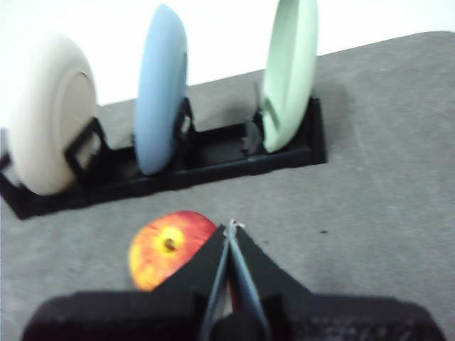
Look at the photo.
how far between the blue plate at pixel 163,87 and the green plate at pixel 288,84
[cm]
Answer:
12
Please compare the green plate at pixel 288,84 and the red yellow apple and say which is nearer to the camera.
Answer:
red yellow apple
